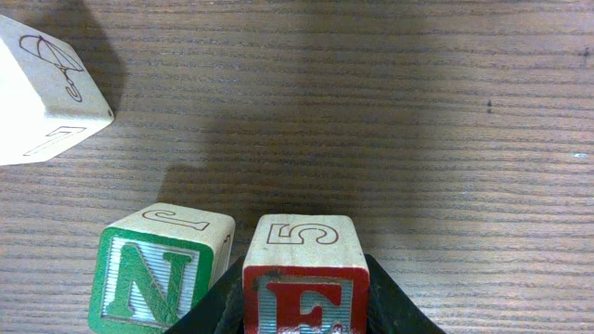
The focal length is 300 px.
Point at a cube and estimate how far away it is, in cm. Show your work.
Position in the image: (163, 246)
Edges: (97, 262), (214, 280)
Apparent span = sqrt((214 - 97)^2 + (280 - 262)^2) = 118 px
Real span ≈ 3.0 cm
Distance from the camera = focal length * real span / apparent span = 300 * 3.0 / 118 = 7.6 cm
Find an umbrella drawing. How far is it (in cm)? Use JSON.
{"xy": [33, 44], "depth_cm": 8.1}
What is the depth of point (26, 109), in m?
0.072
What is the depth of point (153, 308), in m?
0.077
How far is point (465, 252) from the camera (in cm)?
11.0
